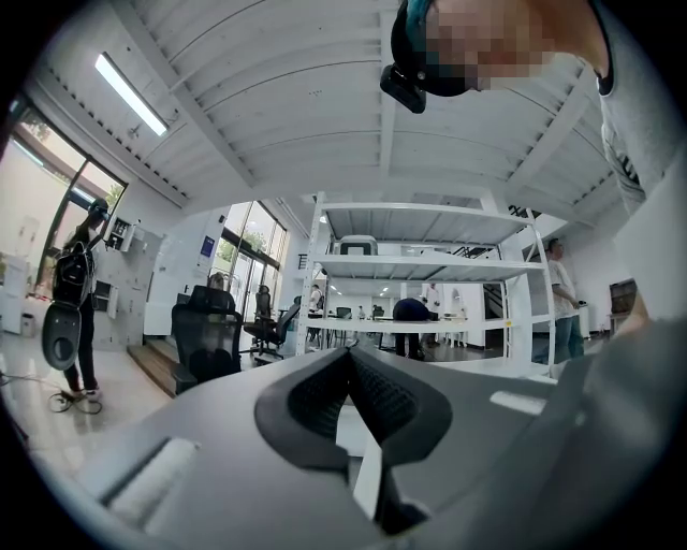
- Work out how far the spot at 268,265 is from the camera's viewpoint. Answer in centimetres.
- 564.0 centimetres.
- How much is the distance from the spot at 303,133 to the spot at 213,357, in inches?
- 84.9 inches.
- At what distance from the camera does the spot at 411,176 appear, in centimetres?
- 171.8 centimetres.
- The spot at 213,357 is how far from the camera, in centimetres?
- 79.9 centimetres.
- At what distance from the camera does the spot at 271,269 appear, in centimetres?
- 575.4 centimetres.
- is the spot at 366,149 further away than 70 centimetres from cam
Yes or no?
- Yes.
